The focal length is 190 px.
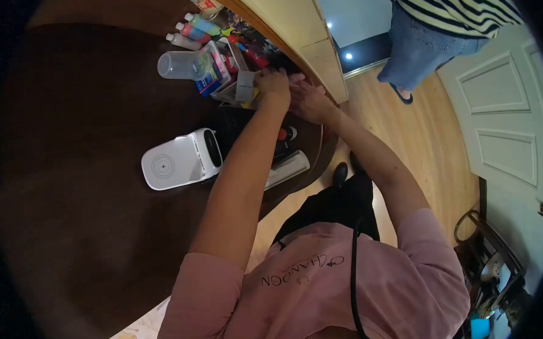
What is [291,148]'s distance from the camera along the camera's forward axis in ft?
1.851

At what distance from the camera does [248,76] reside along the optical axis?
1.559 ft

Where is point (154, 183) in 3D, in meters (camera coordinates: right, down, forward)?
(-0.203, 0.025, 0.279)

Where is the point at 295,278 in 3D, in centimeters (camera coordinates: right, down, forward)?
(3.0, 13.9, 20.9)

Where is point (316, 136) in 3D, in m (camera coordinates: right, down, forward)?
(0.131, -0.096, 0.533)

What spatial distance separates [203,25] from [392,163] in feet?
1.938

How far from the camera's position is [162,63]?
0.331m

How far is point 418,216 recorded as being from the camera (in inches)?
8.11

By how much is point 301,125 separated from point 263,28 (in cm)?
32.8

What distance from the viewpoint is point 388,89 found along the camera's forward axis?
38.64 inches

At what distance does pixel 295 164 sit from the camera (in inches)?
19.92

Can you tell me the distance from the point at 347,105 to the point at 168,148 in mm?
1144

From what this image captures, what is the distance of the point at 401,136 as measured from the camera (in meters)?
1.028

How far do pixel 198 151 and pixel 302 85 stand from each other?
0.336m

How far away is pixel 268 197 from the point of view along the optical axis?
601 mm

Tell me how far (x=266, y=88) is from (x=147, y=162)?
0.278 metres

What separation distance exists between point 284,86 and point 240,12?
21.8 cm

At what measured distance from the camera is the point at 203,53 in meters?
0.428
